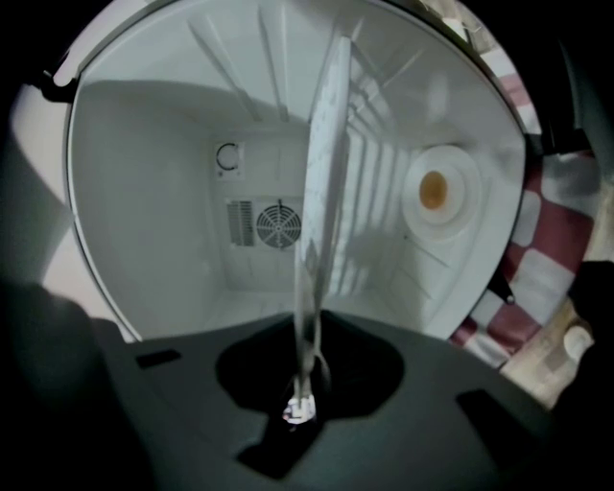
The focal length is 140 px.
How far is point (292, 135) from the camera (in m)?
0.203
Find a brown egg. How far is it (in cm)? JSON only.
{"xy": [437, 190], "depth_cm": 16.2}
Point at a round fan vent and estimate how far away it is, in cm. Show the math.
Position in the image: (278, 222)
Opposite edges: (263, 241), (294, 210)
Apparent size = sqrt((294 - 263)**2 + (241 - 210)**2) = 44 px
Actual size ~ 8.0 cm
Depth = focal length * actual size / apparent size = 140 * 8.0 / 44 = 25.5 cm
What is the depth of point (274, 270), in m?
0.300
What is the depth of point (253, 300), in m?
0.300
